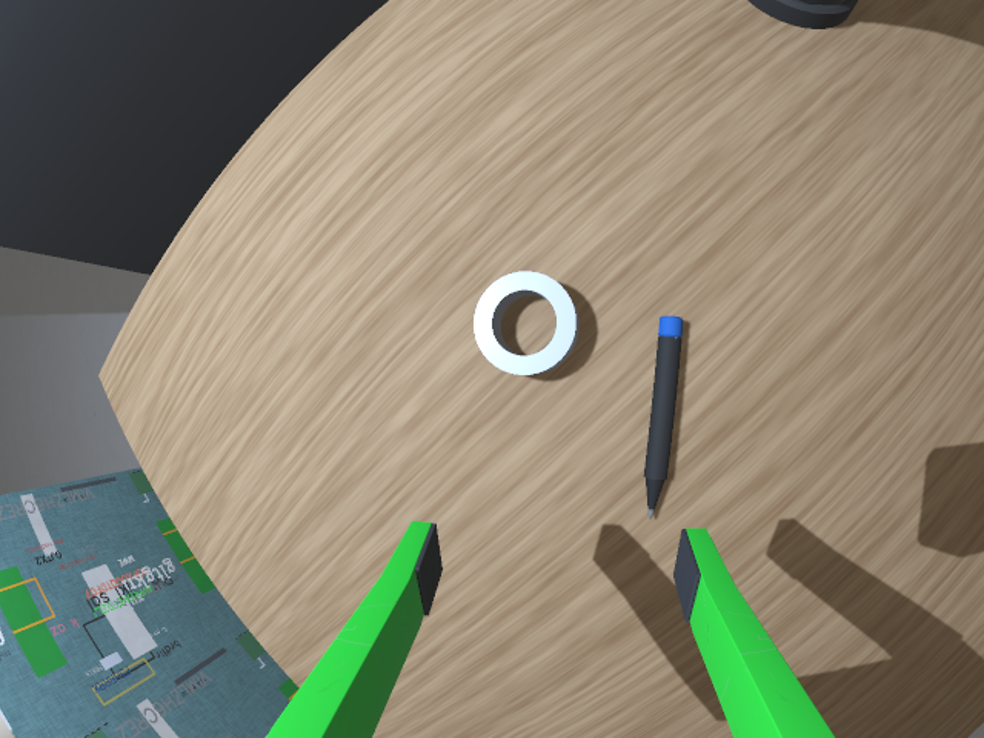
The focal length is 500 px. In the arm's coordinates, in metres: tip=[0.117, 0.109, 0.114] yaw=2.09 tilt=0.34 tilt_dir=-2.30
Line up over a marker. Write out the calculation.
Marker: pixel (663, 408)
Spot straight below the gripper: (581, 481)
Error right in the image ~ 0.040 m
Error up in the image ~ 0.040 m
Image right, in the arm's axes = (cos(yaw), sin(yaw)) = (cos(2.09), sin(2.09)) = (-0.496, 0.868)
Image up, in the arm's axes = (-sin(yaw), cos(yaw)) = (-0.868, -0.496)
Move = error right * image right + error up * image up = 0.040 * (-0.496, 0.868) + 0.040 * (-0.868, -0.496) = (-0.055, 0.015) m
Goal = tip + move = (0.117, 0.109) + (-0.055, 0.015) = (0.062, 0.124) m
Length of the move = sqrt((-0.055)**2 + 0.015**2) = 0.057 m
Already lined up (within 0.02 m)? 0.057 >= 0.02, so no
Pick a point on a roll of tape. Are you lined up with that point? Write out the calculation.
Roll of tape: pixel (501, 302)
Spot straight below the gripper: (581, 481)
Error right in the image ~ -0.041 m
Error up in the image ~ 0.090 m
Image right, in the arm's axes = (cos(yaw), sin(yaw)) = (cos(2.09), sin(2.09)) = (-0.496, 0.868)
Image up, in the arm's axes = (-sin(yaw), cos(yaw)) = (-0.868, -0.496)
Move = error right * image right + error up * image up = -0.041 * (-0.496, 0.868) + 0.090 * (-0.868, -0.496) = (-0.058, -0.080) m
Goal = tip + move = (0.117, 0.109) + (-0.058, -0.080) = (0.059, 0.029) m
Length of the move = sqrt((-0.058)**2 + (-0.080)**2) = 0.099 m
Lined up (within 0.02 m)? 0.099 >= 0.02, so no
